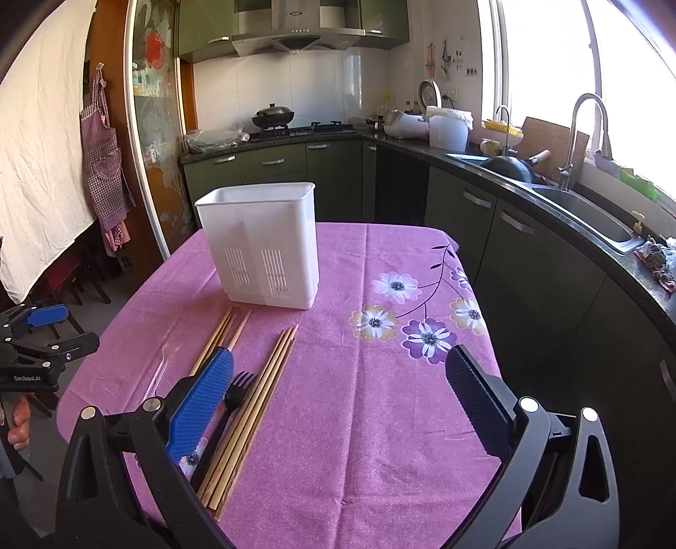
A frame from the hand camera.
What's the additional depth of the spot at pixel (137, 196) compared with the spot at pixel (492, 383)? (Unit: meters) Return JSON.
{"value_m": 0.956}
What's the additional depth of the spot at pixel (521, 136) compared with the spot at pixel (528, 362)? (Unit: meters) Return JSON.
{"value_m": 0.359}
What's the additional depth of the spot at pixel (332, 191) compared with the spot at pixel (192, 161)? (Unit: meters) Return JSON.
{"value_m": 0.399}
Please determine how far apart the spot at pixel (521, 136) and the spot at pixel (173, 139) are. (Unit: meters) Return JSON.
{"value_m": 2.091}
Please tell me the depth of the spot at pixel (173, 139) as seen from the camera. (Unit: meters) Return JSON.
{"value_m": 1.335}
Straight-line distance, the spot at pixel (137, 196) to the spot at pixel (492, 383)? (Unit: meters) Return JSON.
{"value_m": 1.530}
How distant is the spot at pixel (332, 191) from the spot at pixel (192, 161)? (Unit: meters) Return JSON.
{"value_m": 1.059}
